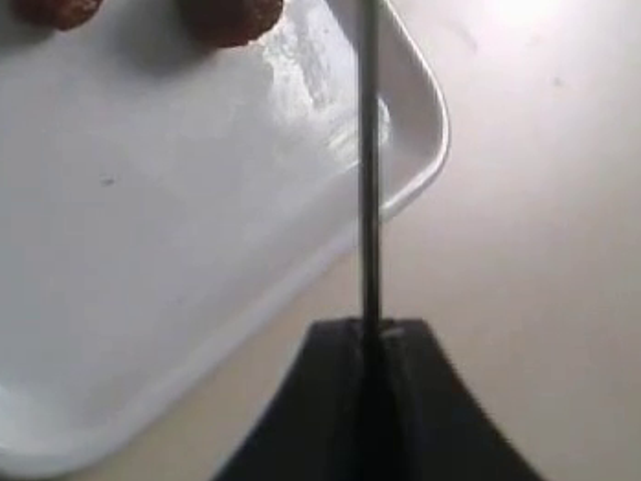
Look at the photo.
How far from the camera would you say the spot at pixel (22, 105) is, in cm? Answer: 22.4 centimeters
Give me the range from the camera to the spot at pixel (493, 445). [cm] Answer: 8.8 centimeters
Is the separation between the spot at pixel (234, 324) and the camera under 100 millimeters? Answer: No
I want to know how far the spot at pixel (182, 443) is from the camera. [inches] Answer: 9.2 inches
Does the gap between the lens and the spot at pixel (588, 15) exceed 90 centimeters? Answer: No
